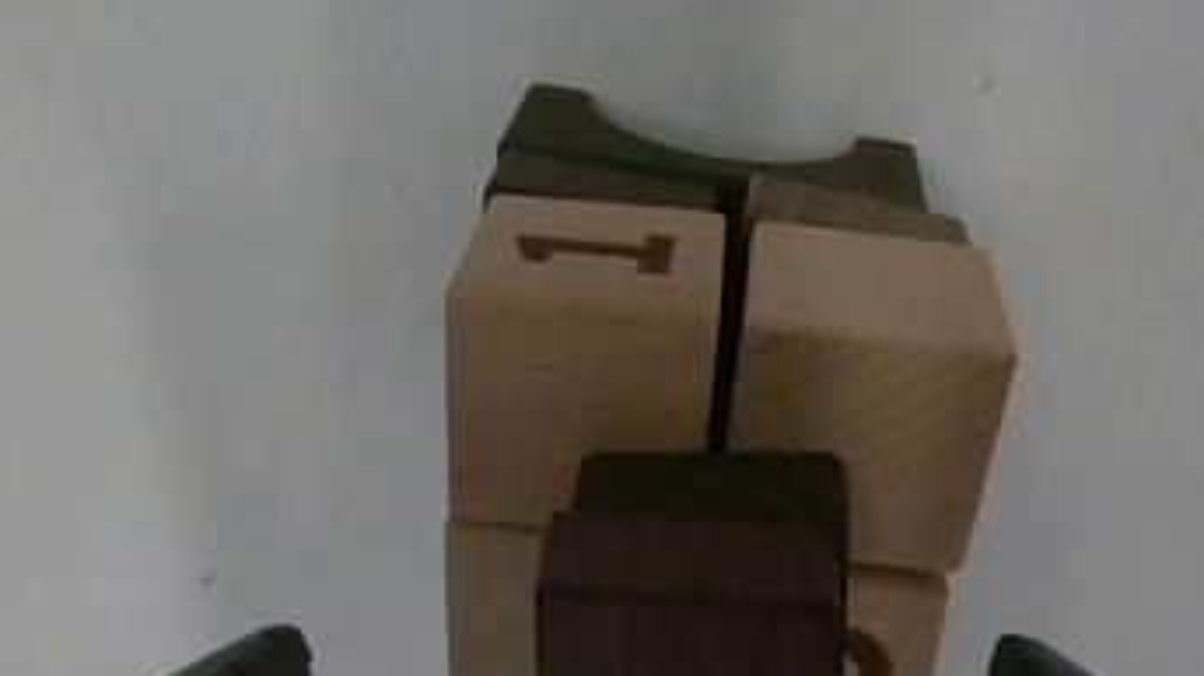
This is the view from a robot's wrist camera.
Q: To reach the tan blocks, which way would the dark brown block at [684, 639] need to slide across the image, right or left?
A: right
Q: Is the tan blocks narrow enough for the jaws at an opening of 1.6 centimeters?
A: no
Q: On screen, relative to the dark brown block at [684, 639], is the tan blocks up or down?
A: up
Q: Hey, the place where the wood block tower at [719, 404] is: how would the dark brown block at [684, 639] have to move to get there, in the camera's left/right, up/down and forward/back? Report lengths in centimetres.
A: right 0.4 centimeters, up 2.5 centimeters, forward 2.1 centimeters
